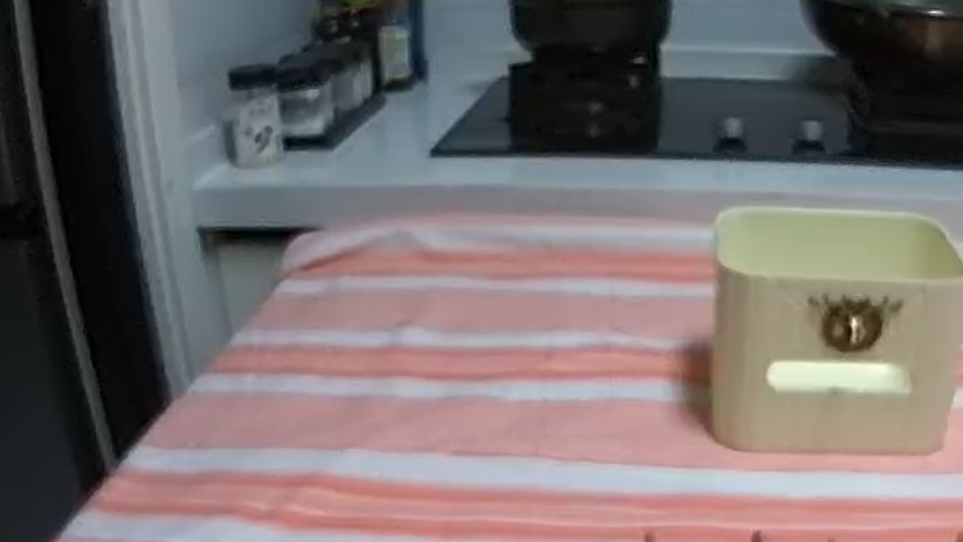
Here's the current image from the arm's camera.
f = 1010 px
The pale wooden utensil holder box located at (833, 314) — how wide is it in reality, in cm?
15.6
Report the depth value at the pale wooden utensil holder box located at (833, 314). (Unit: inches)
23.3
